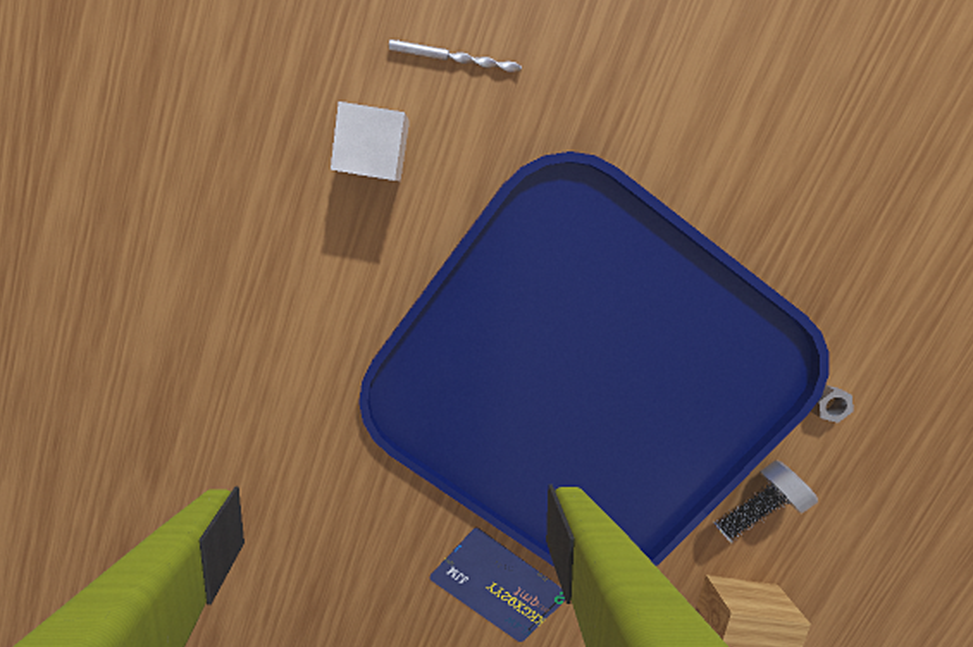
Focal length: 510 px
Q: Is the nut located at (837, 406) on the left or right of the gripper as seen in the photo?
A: right
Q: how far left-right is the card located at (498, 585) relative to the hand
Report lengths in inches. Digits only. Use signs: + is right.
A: 2.2
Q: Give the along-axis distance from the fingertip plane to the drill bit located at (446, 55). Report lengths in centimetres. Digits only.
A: 19.9
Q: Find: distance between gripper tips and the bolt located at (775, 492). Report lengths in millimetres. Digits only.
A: 309
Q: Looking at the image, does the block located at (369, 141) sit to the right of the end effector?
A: no
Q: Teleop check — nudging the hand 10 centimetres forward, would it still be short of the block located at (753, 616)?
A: yes
